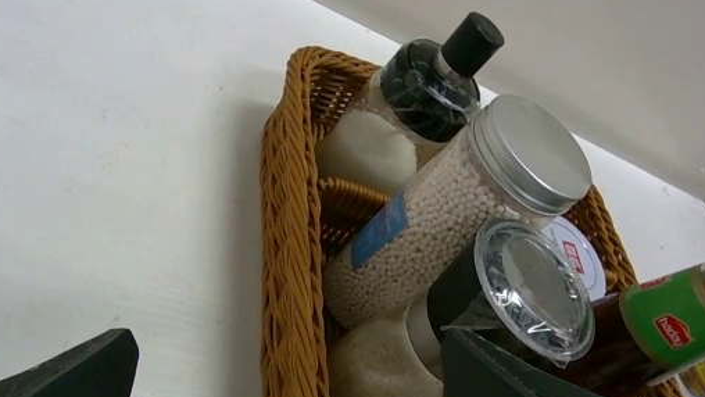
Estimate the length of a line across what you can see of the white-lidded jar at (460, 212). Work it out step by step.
Physical span ≈ 15.3 cm
Edges: (336, 317), (564, 126)
Apparent span = √((564 − 336)² + (317 − 126)²) = 297 px
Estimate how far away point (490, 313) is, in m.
0.20
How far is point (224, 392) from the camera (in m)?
0.28
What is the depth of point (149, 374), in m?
0.27
